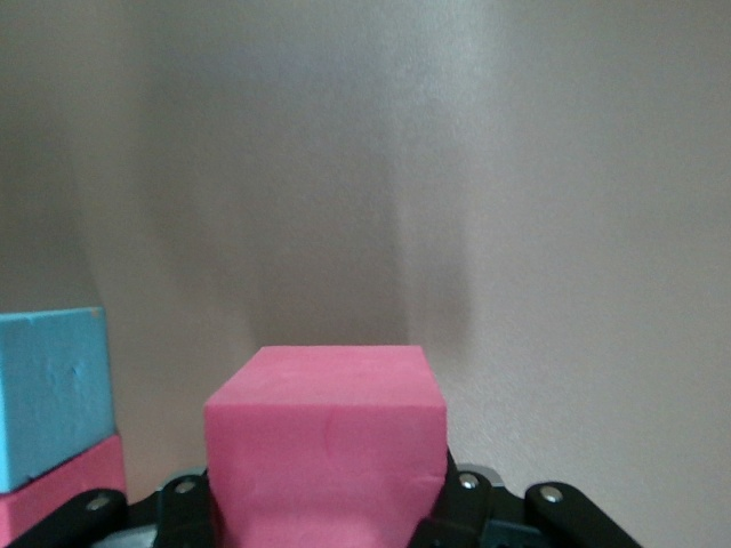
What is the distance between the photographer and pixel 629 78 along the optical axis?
0.631 ft

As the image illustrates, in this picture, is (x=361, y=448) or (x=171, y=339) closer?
(x=361, y=448)

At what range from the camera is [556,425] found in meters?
0.20

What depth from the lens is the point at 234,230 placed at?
0.21m

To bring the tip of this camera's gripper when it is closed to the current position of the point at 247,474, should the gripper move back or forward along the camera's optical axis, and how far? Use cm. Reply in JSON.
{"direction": "back", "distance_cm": 5.9}

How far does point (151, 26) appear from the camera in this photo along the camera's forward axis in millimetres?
209

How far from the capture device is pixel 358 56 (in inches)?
7.93

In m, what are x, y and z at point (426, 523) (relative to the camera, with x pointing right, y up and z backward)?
(0.012, -0.050, -0.089)

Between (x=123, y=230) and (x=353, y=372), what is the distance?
0.15m

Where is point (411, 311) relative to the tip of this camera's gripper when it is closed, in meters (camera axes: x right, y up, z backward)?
(0.030, 0.044, -0.036)

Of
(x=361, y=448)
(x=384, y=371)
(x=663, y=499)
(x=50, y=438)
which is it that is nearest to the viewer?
(x=361, y=448)

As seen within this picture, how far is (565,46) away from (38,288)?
0.892 ft

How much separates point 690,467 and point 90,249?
0.29 meters

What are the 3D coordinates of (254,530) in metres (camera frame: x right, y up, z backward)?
(-0.028, -0.061, -0.106)

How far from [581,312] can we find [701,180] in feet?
0.25

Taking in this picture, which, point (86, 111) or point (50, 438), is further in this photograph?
point (86, 111)

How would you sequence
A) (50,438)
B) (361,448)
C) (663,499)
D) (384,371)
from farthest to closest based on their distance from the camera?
(663,499), (50,438), (384,371), (361,448)

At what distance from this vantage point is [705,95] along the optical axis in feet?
0.62

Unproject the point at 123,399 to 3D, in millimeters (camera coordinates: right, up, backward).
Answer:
(-117, -59, -210)

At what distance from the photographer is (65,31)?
21.1 centimetres

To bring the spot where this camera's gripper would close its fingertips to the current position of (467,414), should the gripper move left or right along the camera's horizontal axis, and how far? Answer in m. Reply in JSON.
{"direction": "right", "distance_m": 0.056}

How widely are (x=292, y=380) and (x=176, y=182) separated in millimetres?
133

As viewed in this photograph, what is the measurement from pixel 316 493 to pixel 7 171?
223 millimetres

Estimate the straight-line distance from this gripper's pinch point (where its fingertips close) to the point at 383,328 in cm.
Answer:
5.5

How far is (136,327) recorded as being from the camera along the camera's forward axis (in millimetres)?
210

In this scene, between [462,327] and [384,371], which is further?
[462,327]

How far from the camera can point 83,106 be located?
0.21 m
